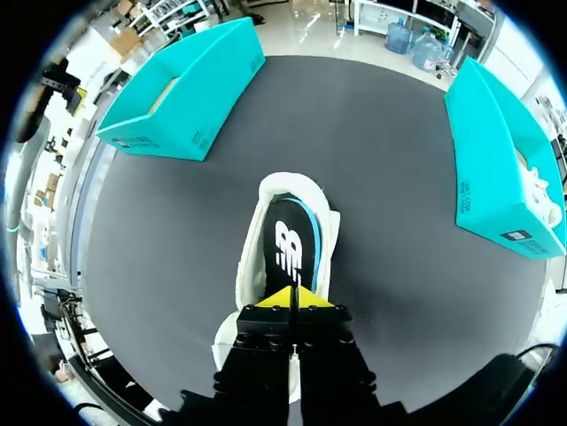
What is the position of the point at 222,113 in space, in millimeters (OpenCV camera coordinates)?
(-133, -191, 281)

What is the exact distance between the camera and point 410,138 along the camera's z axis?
24.2 cm

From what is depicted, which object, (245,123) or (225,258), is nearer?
(225,258)

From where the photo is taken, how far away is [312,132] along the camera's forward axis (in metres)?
0.265

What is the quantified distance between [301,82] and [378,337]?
0.450 meters

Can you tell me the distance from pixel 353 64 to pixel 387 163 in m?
0.263

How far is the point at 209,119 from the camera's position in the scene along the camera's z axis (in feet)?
0.837

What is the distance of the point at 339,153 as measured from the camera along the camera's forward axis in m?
0.252

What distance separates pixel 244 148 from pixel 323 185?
0.459ft

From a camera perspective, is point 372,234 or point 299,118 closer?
point 372,234

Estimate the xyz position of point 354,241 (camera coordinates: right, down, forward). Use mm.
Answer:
(75, 29, 228)

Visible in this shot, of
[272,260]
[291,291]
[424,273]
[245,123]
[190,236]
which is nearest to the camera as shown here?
[291,291]

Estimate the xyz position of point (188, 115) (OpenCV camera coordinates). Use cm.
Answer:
(-15.7, -15.0, 20.8)

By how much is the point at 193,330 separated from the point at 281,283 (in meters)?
0.218

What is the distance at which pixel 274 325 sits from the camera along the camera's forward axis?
0.070 metres

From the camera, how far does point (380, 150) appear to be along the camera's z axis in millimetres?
245

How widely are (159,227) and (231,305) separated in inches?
7.69

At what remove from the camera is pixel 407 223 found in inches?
8.72

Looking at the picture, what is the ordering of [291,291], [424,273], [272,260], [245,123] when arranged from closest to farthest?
1. [291,291]
2. [272,260]
3. [424,273]
4. [245,123]

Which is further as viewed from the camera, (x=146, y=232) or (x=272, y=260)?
(x=146, y=232)

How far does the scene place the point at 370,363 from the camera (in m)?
0.191

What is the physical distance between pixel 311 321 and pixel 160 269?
31.4 cm

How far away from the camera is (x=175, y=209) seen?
0.905 feet
